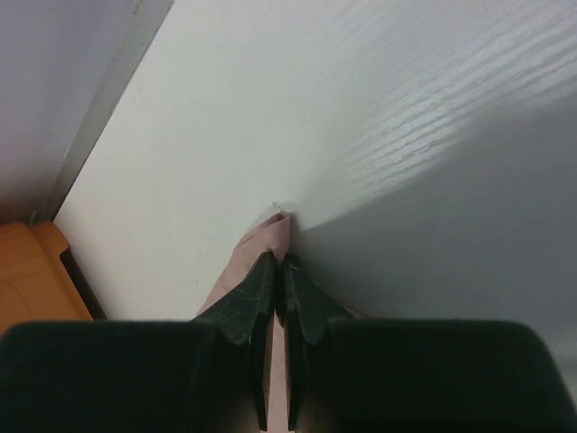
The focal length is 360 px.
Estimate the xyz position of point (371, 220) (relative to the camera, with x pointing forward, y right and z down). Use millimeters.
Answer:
(115, 28, 2)

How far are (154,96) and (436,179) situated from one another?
0.458ft

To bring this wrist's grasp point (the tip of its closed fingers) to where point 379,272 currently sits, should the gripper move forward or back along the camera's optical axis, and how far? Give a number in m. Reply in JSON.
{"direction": "back", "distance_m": 0.028}

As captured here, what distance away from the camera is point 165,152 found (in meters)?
0.185

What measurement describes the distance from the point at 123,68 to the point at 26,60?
0.056 m

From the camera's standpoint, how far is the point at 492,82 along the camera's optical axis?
8.0 centimetres

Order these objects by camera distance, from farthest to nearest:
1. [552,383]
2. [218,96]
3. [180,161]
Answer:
[180,161] > [218,96] > [552,383]

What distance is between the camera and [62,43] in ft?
0.648

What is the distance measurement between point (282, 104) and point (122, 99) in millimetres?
120

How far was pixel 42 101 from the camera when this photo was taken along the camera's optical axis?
0.242m

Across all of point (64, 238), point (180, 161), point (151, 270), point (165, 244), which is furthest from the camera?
point (64, 238)

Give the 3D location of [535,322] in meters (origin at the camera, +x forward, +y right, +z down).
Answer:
(0.092, 0.066, 0.028)

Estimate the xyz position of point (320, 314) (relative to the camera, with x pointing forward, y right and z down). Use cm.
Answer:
(8.2, 0.8, 2.3)

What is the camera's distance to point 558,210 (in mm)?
80

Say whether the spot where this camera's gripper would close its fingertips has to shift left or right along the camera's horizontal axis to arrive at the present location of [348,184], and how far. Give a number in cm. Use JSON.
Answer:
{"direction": "right", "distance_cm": 2.3}

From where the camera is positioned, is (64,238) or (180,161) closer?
(180,161)

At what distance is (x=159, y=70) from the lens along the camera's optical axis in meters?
0.164

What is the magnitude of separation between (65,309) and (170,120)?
305 mm

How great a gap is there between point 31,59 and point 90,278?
0.836ft

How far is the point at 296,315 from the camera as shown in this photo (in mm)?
82

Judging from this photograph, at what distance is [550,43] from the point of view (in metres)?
0.071

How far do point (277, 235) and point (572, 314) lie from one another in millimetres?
92

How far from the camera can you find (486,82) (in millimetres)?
81

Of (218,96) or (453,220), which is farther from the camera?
(218,96)

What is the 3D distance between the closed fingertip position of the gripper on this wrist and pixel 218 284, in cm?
5.3

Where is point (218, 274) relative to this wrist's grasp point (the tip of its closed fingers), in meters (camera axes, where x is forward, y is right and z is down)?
(0.045, -0.034, 0.014)
